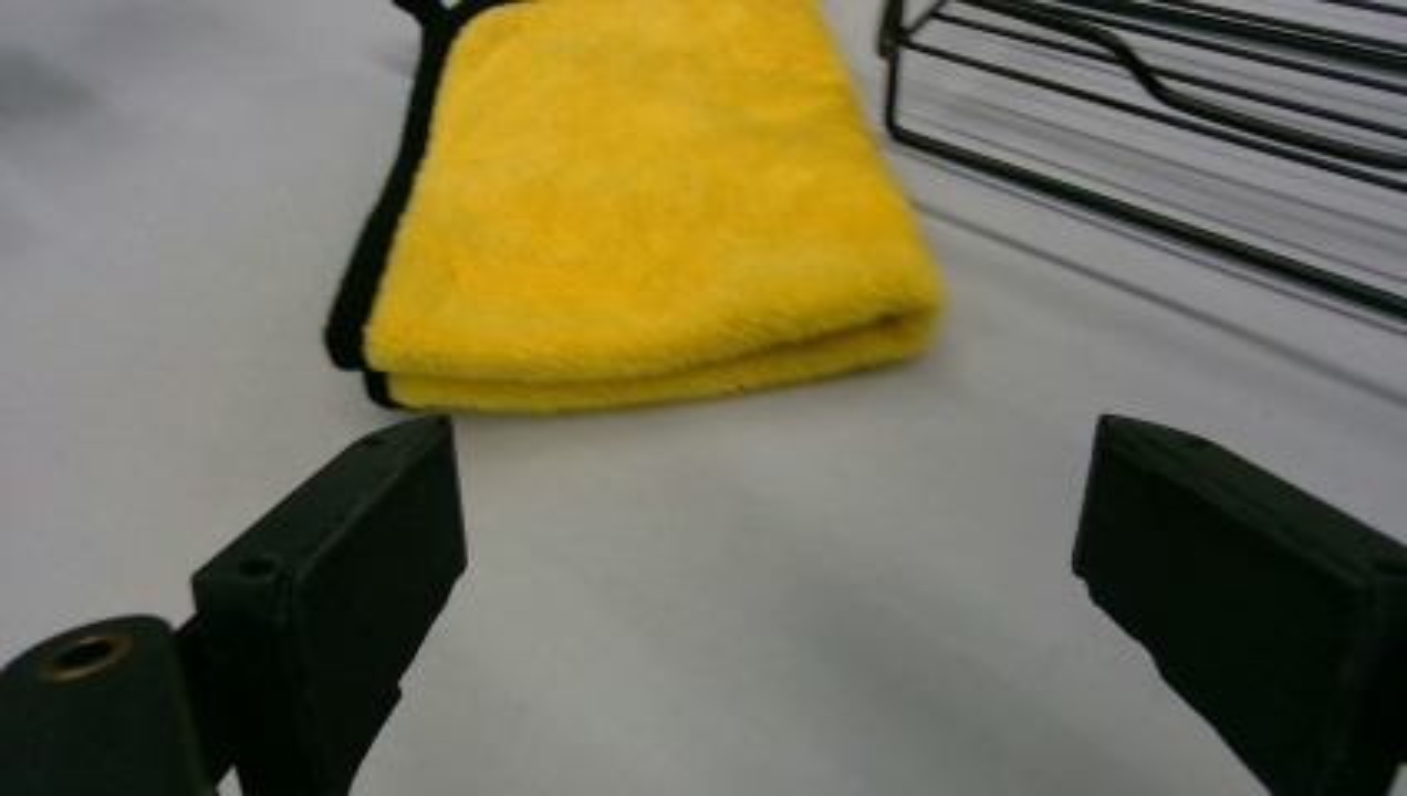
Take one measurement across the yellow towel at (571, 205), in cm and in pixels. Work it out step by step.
Physical span ≈ 15.7 cm
Endpoints: (379, 205), (904, 205)
Span in pixels = 904 - 379 = 525 px
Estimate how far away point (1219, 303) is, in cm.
18.4
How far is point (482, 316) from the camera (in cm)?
18.6
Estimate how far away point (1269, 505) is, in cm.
7.0
